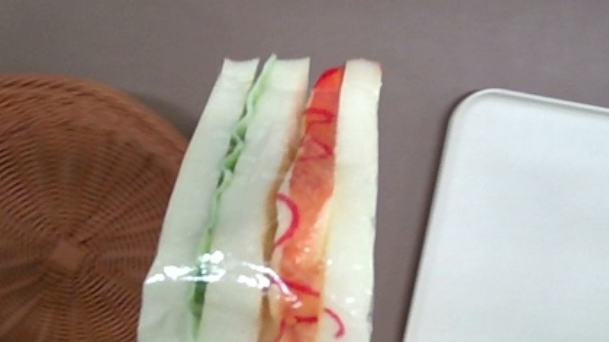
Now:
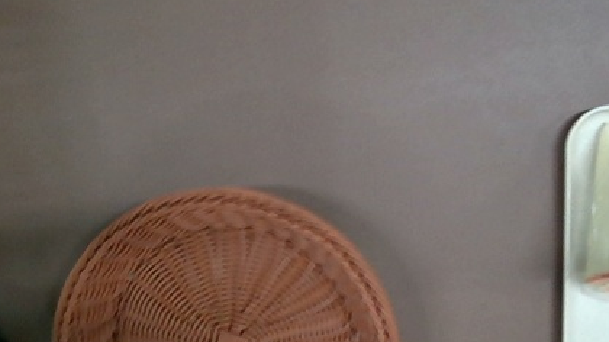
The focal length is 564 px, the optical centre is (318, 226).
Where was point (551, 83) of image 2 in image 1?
[452, 54]
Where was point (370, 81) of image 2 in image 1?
[268, 7]
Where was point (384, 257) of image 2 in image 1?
hidden
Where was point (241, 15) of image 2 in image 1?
out of view
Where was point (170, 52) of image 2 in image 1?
out of view
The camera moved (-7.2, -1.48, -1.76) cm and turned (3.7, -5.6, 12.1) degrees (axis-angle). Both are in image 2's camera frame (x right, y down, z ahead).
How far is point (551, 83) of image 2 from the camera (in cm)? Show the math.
Same point in image 1: (452, 54)
Lens distortion: small
With the camera's turn undone = (452, 54) rotated by (-3.7, 5.6, -12.1) degrees = (472, 59)
Parallax in x = 472 - 551 = -79 px
Pixels from centre = 472 - 318 = 154 px
Depth = (focal length · move right - pixels from centre · move ahead) / parallax = (564 · (-7.2) - 154 · (-1.76)) / (-79) = (-4060.8 - (-271.04)) / (-79) = -3789.76 / (-79) = 48.0 cm
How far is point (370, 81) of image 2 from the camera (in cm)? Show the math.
Same point in image 1: (268, 7)
Lens distortion: small
With the camera's turn undone = (268, 7) rotated by (-3.7, 5.6, -12.1) degrees = (284, 58)
Parallax in x = 284 - 370 = -86 px
Pixels from centre = 284 - 318 = -34 px
Depth = (focal length · move right - pixels from centre · move ahead) / parallax = (564 · (-7.2) - (-34) · (-1.76)) / (-86) = (-4060.8 - 59.84) / (-86) = -4120.64 / (-86) = 47.9 cm
